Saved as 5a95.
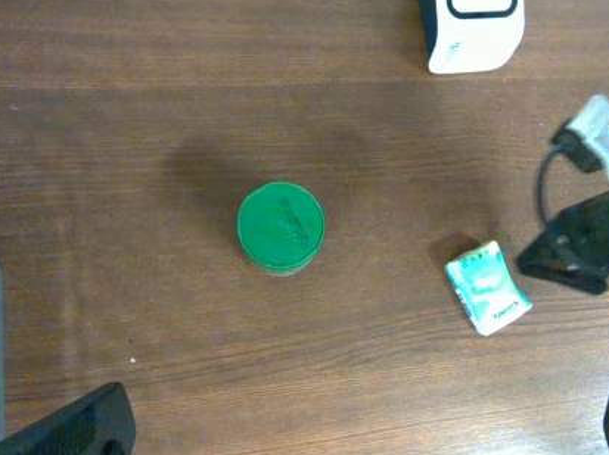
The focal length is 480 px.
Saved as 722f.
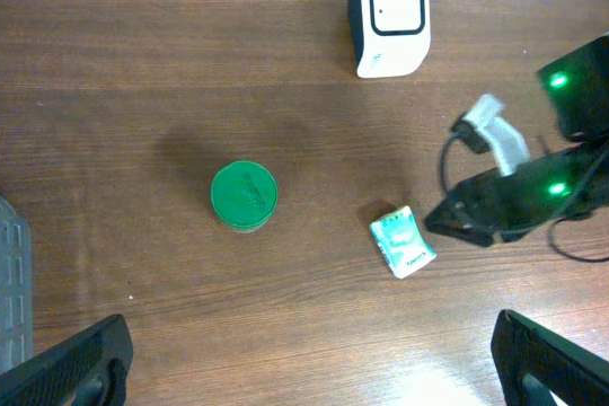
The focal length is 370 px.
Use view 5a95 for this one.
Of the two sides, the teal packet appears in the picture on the right.
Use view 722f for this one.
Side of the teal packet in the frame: right.
